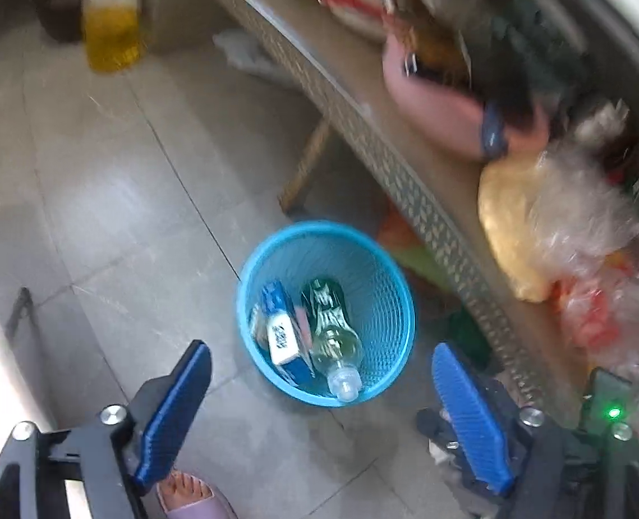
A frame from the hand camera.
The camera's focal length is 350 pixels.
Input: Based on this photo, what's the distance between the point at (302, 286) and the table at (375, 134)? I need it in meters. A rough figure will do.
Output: 0.26 meters.
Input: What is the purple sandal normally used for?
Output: It is worn on the foot to protect it while walking.
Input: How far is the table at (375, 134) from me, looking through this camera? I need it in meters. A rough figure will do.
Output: 0.39 meters.
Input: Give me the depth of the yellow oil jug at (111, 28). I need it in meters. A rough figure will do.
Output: 0.60 meters.
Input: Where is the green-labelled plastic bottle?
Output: It is in the blue basket.
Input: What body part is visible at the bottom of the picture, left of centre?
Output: Foot
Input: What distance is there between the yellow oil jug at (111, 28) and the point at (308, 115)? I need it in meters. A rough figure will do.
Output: 0.59 meters.
